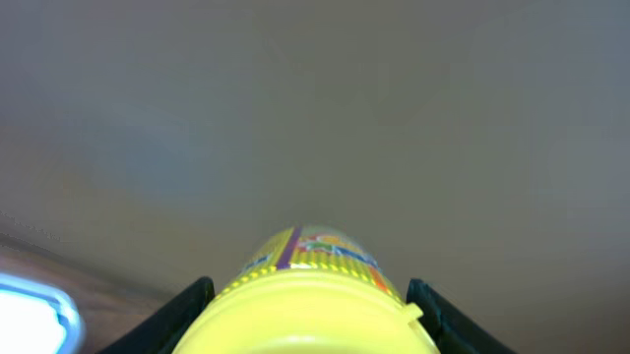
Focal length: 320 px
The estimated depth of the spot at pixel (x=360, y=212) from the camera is 312 mm.
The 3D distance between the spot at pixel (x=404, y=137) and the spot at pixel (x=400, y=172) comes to 36 mm.
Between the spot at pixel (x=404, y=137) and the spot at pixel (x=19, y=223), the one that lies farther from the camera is the spot at pixel (x=19, y=223).
